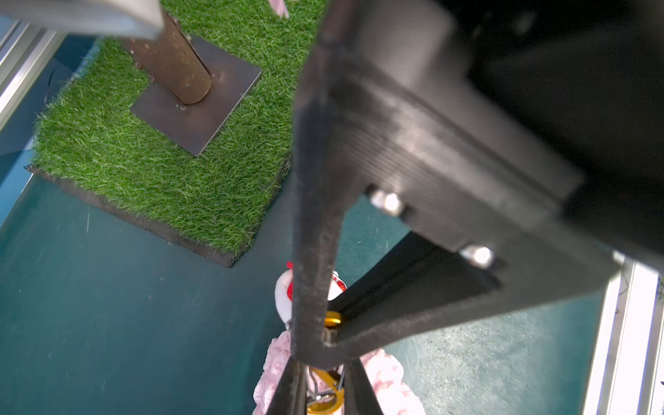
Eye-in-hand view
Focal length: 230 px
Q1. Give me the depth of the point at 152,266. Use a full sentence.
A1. The distance between the lens and the point at 152,266 is 27 cm.

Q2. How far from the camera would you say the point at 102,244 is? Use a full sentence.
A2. The scene depth at the point at 102,244 is 28 cm.

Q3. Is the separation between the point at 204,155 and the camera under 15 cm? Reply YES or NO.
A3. NO

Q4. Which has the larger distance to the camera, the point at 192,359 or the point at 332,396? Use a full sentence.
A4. Between the point at 192,359 and the point at 332,396, the object deeper in the scene is the point at 192,359.

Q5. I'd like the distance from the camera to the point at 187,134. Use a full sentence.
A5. The range from the camera to the point at 187,134 is 29 cm.

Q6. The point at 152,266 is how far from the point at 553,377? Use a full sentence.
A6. The straight-line distance between the point at 553,377 and the point at 152,266 is 43 cm.

